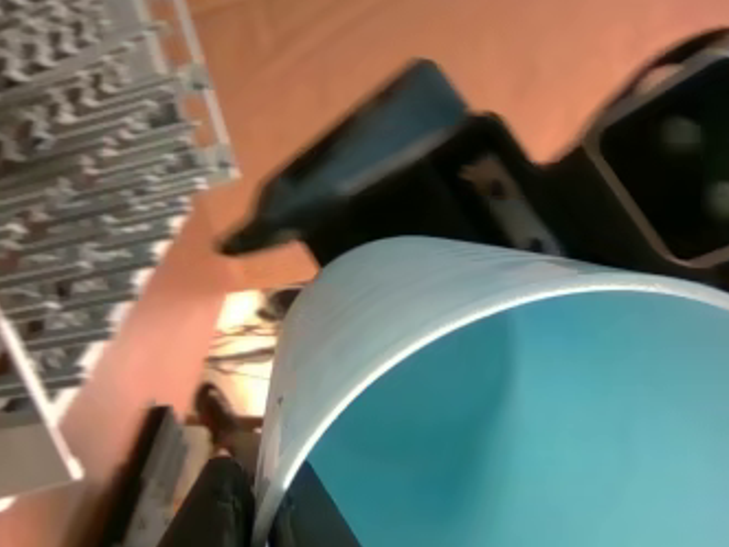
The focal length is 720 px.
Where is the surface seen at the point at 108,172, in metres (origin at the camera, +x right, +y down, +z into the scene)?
(-0.240, -0.095, 0.639)

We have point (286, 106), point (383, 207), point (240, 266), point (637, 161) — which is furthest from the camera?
point (240, 266)

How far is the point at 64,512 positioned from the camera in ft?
1.758

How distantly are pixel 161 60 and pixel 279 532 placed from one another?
2.331 feet

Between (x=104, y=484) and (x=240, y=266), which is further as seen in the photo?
(x=240, y=266)

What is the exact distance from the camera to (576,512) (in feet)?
0.432

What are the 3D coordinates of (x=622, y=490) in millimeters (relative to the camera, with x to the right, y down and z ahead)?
(41, 36, 127)

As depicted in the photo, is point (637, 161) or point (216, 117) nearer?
point (637, 161)

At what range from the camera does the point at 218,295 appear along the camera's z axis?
3.226 ft

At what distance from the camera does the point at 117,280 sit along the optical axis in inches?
22.44

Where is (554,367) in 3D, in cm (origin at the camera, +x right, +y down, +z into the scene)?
(3.4, 1.7, 13.7)

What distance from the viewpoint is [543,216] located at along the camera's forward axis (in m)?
0.209

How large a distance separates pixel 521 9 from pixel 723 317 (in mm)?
840

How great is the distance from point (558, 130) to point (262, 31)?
1.283 feet

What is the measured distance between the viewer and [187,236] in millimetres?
906

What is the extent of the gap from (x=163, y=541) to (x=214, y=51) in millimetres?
888

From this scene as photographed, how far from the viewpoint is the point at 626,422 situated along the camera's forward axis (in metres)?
0.125

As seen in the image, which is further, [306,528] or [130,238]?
[130,238]

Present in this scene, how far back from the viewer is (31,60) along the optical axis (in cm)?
54.7

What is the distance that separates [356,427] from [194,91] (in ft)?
2.133

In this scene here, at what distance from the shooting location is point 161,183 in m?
0.686

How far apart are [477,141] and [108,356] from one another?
1.736ft

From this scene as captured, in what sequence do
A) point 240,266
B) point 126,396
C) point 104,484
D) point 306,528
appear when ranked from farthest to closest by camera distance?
point 240,266
point 126,396
point 104,484
point 306,528
